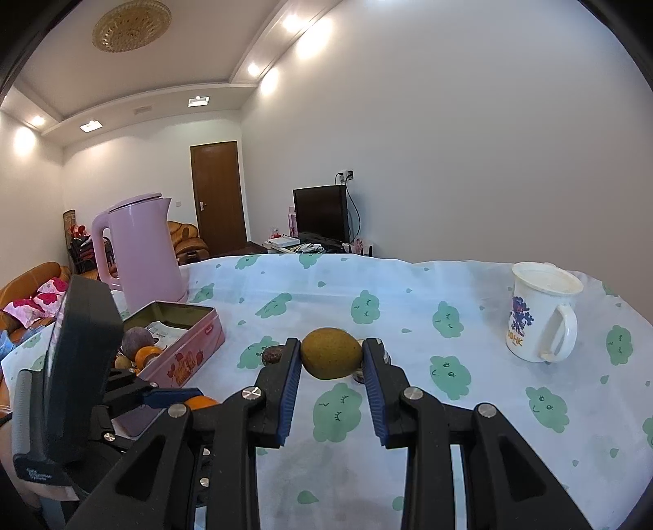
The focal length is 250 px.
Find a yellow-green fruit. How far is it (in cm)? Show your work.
Position in the image: (332, 354)
Edges: (331, 327), (331, 379)
Size in the image = 379 - 327 = 52 px
True size ≈ 2.4 cm
Depth = focal length · true size / size in the image = 250 · 2.4 / 52 = 11.5 cm
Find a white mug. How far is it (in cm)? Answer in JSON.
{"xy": [543, 324], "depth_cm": 19.3}
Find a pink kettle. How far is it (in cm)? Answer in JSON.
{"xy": [146, 260], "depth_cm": 36.6}
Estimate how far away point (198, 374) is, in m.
0.249
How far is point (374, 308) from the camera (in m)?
0.367
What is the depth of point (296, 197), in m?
2.283
